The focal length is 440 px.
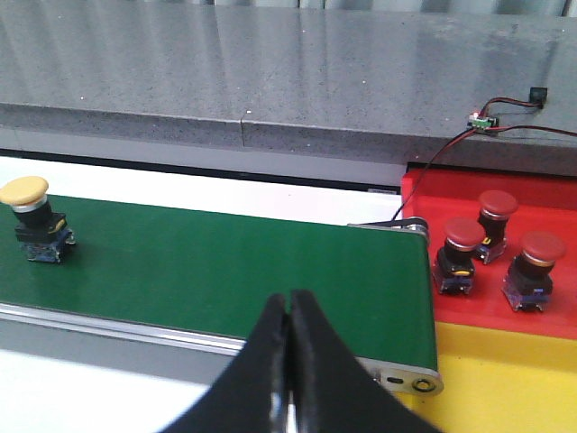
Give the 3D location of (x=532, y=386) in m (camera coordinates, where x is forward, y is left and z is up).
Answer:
(0.376, -0.207, -0.151)

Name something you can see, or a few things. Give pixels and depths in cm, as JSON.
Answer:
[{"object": "small wired board", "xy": [487, 118], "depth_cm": 53.9}, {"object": "red tray", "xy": [541, 193], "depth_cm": 55.9}, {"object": "yellow tray", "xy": [505, 370], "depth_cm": 38.9}]

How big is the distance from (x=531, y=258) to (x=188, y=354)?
0.324 metres

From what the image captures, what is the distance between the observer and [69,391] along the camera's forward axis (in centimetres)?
38.5

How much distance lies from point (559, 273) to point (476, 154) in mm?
159

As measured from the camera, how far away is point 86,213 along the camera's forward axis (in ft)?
1.547

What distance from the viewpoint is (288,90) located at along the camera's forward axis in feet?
2.158

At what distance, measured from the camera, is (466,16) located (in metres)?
0.988

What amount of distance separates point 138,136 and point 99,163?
0.109 m

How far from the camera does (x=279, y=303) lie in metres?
0.105

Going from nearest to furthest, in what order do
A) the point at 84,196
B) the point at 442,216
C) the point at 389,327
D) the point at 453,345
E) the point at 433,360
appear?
1. the point at 433,360
2. the point at 389,327
3. the point at 453,345
4. the point at 442,216
5. the point at 84,196

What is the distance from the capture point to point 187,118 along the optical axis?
0.590 metres

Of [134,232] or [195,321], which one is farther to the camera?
[134,232]

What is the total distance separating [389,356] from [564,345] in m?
0.169

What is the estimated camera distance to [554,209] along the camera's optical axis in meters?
0.564

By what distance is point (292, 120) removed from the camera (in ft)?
1.901

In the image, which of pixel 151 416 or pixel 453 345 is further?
pixel 453 345

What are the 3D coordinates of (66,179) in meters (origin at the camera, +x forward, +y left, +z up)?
(0.652, 0.320, 0.038)
